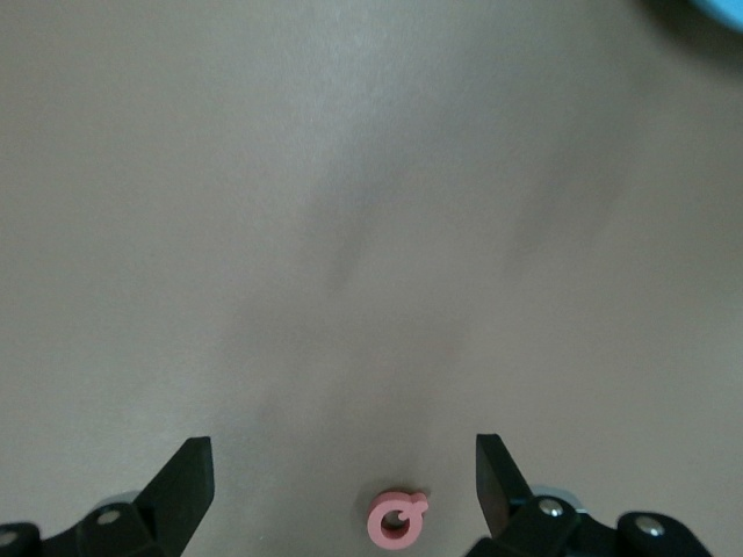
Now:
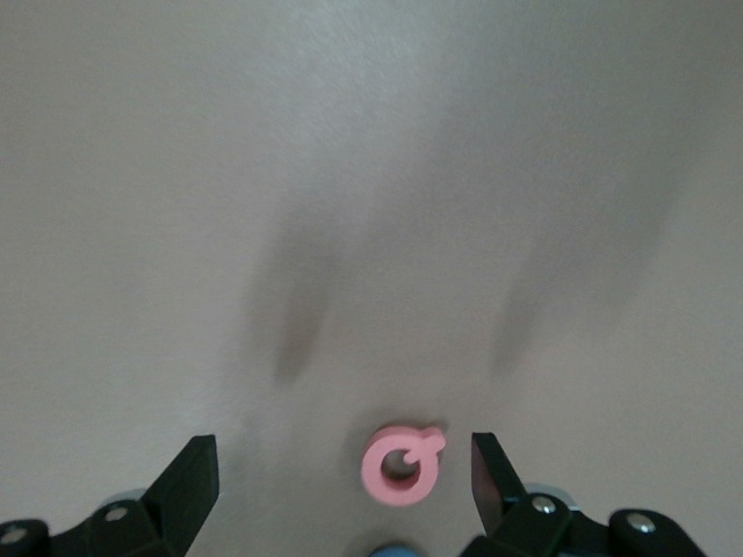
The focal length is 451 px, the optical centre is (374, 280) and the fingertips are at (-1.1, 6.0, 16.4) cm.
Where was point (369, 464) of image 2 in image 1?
[372, 519]
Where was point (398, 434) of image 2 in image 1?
[395, 499]
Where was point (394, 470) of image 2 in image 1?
[390, 522]
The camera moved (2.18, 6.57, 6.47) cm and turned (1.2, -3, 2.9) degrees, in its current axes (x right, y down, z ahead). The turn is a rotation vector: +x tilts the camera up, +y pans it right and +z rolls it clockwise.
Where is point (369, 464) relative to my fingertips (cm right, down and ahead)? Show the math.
Same point in image 1: (372, 519)
Lens distortion: small
Without the rotation = (372, 519) rotated by (-1.2, 3, -2.9) degrees = (408, 531)
Parallax in y = 531 - 464 = 67 px
Pixels from centre = 531 - 280 = 251 px
Depth = (focal length * move down - pixels from centre * move ahead) / parallax = (451 * 6.57 - 251 * 6.47) / 67 = (2963.07 - 1623.97) / 67 = 1339.1 / 67 = 20.0 cm
Right of the camera = (x - centre x) * depth / focal length = (369 - 374) * 20.0 / 451 = -0.2 cm
Down from the camera = (y - centre y) * depth / focal length = (464 - 280) * 20.0 / 451 = 8.2 cm
Offset = (right, down, depth) - fingertips = (-0.2, 8.2, 20.0) - (-1.1, 6.0, 16.4) = (0.9, 2.2, 3.6) cm
Between the fingers? no
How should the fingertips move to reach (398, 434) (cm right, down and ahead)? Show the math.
Same point in image 1: (395, 499)
Lens distortion: small
Without the rotation = (395, 499) rotated by (-1.2, 3, -2.9) degrees = (431, 510)
Parallax in y = 510 - 434 = 76 px
Pixels from centre = 510 - 280 = 230 px
Depth = (focal length * move down - pixels from centre * move ahead) / parallax = (451 * 6.57 - 230 * 6.47) / 76 = (2963.07 - 1488.1) / 76 = 1474.97 / 76 = 19.4 cm
Right of the camera = (x - centre x) * depth / focal length = (398 - 374) * 19.4 / 451 = 1.0 cm
Down from the camera = (y - centre y) * depth / focal length = (434 - 280) * 19.4 / 451 = 6.6 cm
Offset = (right, down, depth) - fingertips = (1.0, 6.6, 19.4) - (-1.1, 6.0, 16.4) = (2.1, 0.6, 3.0) cm
Between the fingers? no
